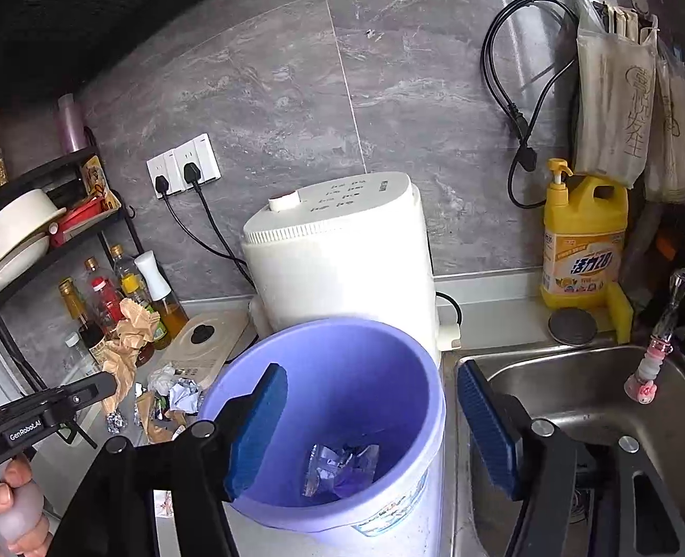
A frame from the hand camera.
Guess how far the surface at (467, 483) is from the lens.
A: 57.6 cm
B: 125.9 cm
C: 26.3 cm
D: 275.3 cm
C
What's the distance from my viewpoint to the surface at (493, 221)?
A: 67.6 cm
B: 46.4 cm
B
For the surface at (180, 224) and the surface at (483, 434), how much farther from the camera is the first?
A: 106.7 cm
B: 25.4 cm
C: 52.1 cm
C
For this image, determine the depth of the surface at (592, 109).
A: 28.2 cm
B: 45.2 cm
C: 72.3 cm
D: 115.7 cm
A
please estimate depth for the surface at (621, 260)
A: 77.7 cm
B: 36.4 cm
B
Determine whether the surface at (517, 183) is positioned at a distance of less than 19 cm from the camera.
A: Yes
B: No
B
